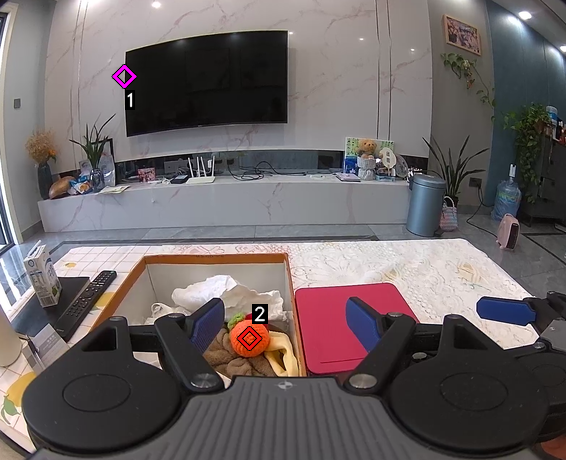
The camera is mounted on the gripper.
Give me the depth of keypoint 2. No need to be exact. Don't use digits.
Two hundred fifty-seven millimetres.
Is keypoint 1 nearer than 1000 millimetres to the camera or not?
No.
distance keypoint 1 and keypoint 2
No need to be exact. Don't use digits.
Two thousand one hundred seventy-two millimetres.
